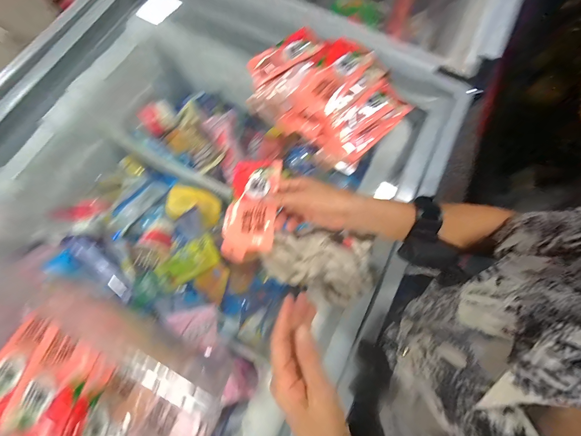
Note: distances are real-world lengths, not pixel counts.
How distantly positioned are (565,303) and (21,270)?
0.78 meters

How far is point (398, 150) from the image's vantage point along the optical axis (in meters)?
0.46

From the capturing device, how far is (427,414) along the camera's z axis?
0.21 metres

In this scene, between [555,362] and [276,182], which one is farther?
[276,182]

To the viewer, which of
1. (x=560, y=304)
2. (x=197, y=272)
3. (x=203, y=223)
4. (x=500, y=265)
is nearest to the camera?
(x=560, y=304)

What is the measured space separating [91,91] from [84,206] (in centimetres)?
24.3

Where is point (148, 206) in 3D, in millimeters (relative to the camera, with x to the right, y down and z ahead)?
(-326, -26, 578)

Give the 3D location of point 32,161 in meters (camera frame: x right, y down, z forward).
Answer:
(-0.509, -0.112, 0.496)

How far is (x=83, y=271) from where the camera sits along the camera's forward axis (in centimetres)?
47.8

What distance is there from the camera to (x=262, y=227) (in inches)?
13.58

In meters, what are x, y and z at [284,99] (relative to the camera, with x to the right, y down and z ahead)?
(-0.010, -0.192, 0.406)

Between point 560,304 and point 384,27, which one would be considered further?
point 384,27

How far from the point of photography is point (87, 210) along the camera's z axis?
0.54 m

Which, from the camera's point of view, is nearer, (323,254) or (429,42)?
(323,254)

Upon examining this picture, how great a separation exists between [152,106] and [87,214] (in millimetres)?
301

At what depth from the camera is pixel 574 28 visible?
82.5cm

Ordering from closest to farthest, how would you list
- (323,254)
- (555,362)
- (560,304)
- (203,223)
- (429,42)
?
(555,362)
(560,304)
(323,254)
(203,223)
(429,42)

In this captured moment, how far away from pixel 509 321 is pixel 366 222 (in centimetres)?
16.9

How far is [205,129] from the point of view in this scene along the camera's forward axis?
1.994 feet

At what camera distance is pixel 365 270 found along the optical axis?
371 millimetres

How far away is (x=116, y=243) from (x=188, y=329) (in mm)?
246

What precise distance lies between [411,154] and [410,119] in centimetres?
5.9

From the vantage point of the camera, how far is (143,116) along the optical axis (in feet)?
2.03
